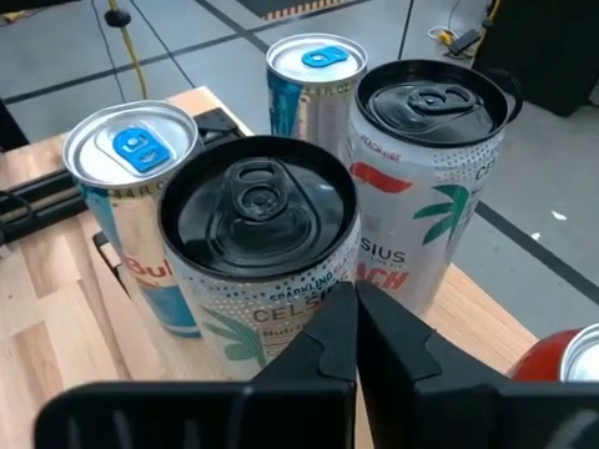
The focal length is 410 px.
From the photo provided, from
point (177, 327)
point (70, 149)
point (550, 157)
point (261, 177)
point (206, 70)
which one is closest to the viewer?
point (261, 177)

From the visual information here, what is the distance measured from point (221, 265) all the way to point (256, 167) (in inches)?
1.35

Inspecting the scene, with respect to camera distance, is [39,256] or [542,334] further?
[542,334]

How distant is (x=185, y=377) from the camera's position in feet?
0.770

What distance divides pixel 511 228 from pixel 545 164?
49.8 centimetres

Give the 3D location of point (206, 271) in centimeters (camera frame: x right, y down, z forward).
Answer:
(-2.2, 1.1, 9.9)

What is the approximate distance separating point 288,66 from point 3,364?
39.9 cm

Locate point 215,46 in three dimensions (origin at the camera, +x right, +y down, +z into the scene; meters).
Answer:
(-0.523, -1.110, 2.546)

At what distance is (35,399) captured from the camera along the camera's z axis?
0.372 m

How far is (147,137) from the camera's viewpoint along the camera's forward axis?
0.543ft

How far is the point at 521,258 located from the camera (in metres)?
1.471

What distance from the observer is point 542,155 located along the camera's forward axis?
6.090ft

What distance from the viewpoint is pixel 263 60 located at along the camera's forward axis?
7.963 ft

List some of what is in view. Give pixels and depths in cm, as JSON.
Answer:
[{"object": "black-topped white can", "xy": [256, 237], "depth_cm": 10.5}]

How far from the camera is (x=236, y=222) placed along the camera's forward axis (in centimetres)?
10.9

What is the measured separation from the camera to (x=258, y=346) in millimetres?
115

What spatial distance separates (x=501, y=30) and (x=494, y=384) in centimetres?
233.0

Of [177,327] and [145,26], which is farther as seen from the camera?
[145,26]
